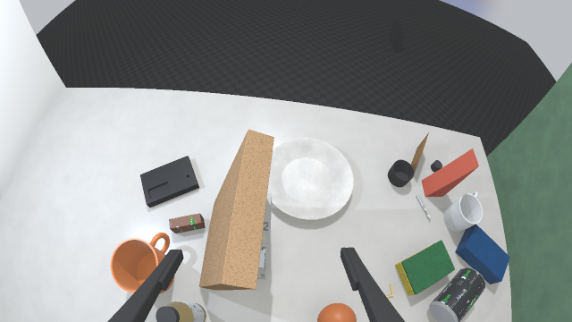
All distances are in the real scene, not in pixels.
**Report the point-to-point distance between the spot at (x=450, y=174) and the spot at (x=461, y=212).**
approx. 8.5 cm

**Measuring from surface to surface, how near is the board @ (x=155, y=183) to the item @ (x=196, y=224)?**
approx. 5.6 cm

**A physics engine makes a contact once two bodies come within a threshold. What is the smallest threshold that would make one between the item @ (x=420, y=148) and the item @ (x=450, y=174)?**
approx. 2.5 cm

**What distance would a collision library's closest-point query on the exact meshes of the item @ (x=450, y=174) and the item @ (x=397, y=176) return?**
approx. 3.9 cm

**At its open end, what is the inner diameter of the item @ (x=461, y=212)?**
approx. 6.6 cm

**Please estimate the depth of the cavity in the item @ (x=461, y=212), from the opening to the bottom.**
approx. 6.1 cm

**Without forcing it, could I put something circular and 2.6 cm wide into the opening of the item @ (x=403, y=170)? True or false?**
true

